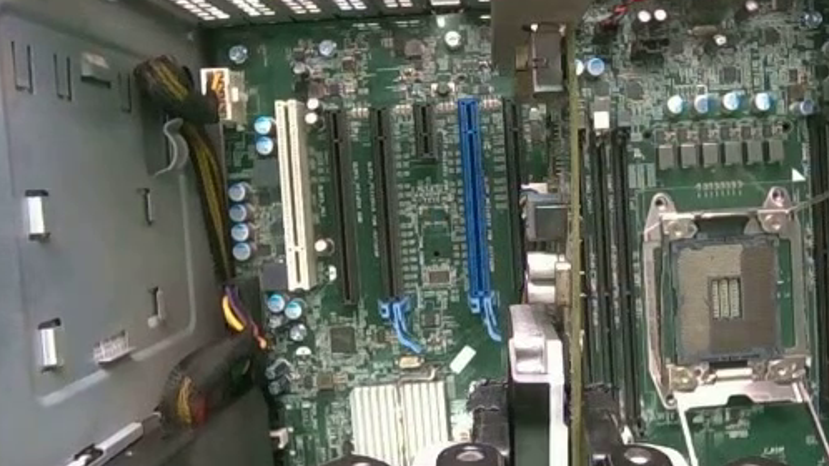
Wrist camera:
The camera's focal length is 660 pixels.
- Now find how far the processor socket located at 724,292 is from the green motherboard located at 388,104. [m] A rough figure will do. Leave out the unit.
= 0.18
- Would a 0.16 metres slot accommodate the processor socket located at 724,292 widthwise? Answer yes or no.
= yes
